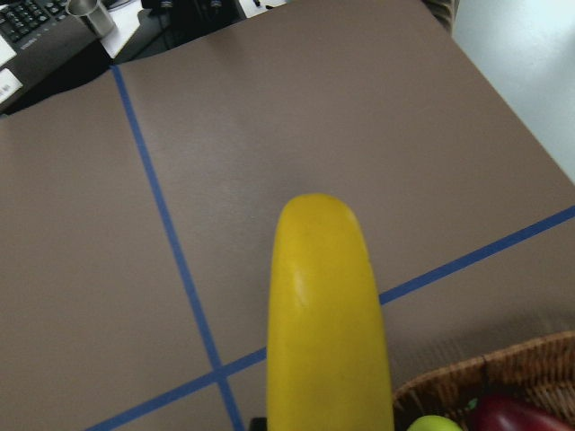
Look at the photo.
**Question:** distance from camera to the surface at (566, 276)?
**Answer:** 38.5 cm

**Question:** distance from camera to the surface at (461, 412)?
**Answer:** 34.1 cm

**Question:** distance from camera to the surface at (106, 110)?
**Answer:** 52.1 cm

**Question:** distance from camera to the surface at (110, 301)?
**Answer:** 42.6 cm

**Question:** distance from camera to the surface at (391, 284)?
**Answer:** 40.1 cm

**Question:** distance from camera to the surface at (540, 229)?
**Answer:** 40.5 cm

